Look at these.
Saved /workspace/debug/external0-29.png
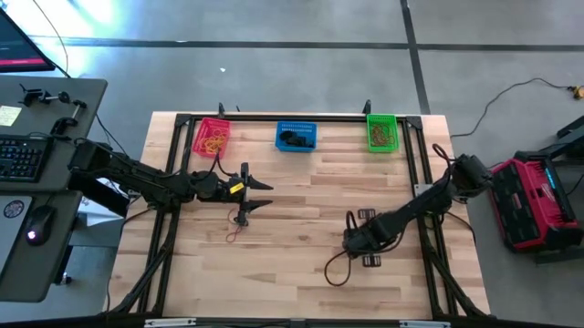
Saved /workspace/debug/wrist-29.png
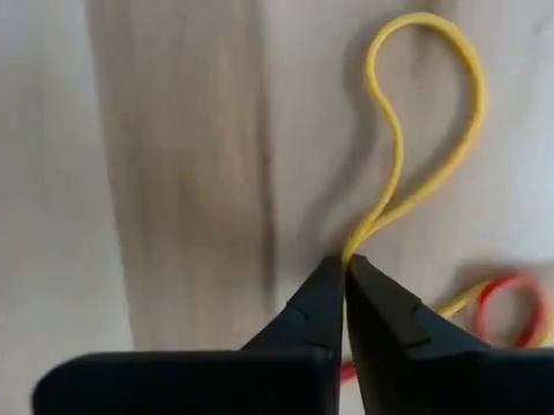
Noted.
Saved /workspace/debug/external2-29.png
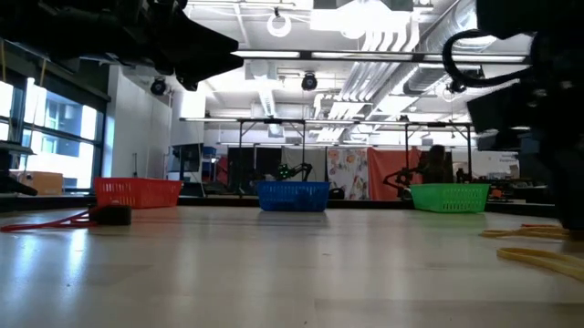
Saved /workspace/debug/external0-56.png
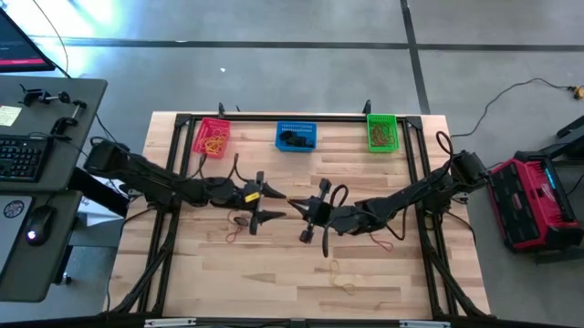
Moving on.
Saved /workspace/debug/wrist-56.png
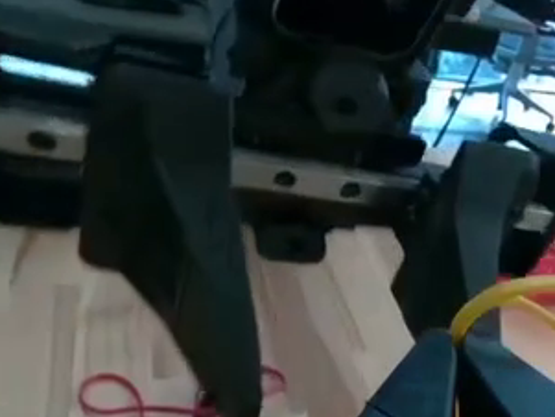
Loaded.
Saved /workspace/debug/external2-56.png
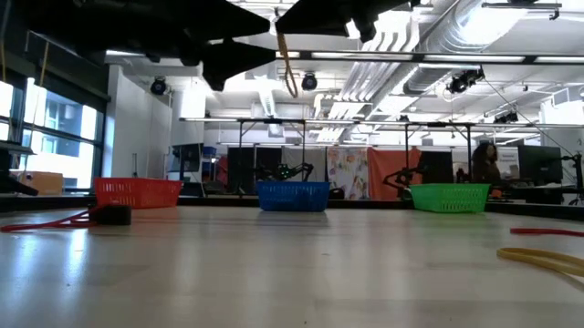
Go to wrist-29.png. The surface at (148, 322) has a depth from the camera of 116 millimetres.
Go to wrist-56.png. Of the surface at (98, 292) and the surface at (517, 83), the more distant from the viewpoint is the surface at (517, 83).
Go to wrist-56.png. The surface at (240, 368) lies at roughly 112 millimetres from the camera.
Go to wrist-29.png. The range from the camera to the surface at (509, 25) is 89 millimetres.
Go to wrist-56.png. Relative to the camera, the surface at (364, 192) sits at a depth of 183 millimetres.
